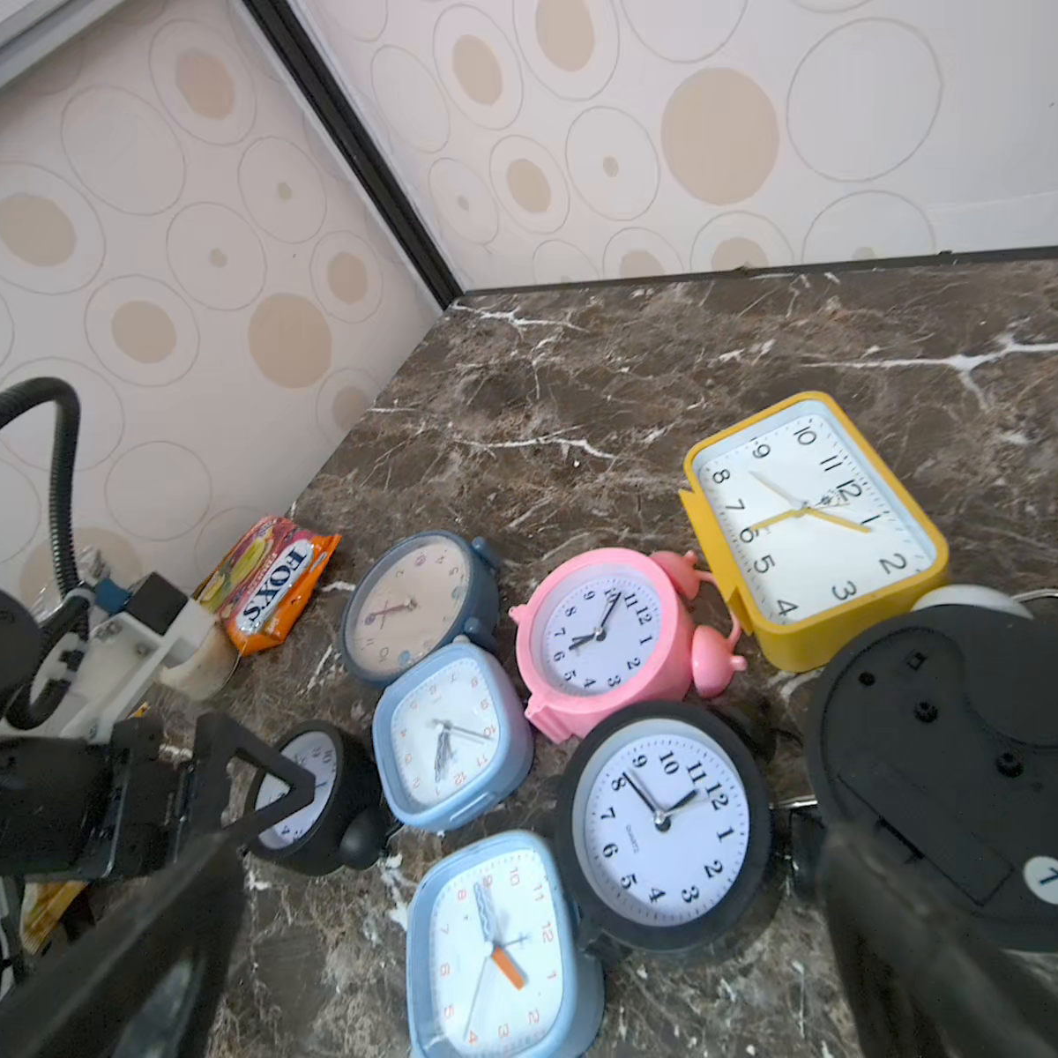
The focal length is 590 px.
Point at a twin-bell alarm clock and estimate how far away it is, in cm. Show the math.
Pixel: (612, 644)
Edges: (596, 549), (642, 700)
Size in the image = sqrt((642 - 596)**2 + (700 - 549)**2) = 158 px
Physical size ~ 9.9 cm
Distance from the camera = focal length * physical size / size in the image = 590 * 9.9 / 158 = 37.0 cm
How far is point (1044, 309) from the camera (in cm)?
37.8
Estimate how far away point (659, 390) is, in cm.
50.7
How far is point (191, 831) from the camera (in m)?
0.274
